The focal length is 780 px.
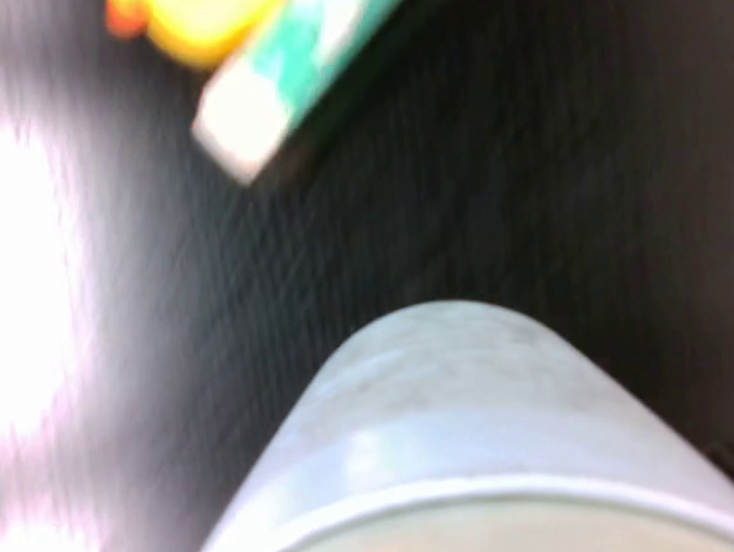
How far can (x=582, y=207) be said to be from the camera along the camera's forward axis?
22.3 cm

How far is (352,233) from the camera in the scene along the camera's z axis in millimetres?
229

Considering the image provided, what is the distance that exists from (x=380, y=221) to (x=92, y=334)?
0.308 ft

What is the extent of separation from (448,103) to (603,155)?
0.046m

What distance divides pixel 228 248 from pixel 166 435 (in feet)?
0.193

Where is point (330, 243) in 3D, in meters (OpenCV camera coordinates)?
(-0.011, -0.010, 0.230)

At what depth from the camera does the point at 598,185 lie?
223mm

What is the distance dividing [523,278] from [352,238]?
5.0 centimetres

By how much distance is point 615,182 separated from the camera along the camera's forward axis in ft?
0.729

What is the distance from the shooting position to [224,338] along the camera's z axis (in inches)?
9.14

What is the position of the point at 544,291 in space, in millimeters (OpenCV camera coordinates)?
(50, 4, 223)

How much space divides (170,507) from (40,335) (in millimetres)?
65

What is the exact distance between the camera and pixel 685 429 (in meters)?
0.217

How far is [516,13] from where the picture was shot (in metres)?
0.228

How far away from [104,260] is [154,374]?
38 mm

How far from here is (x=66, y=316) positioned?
0.781 feet

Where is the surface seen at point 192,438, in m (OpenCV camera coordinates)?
(-0.052, 0.048, 0.232)

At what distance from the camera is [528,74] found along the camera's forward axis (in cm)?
22.7
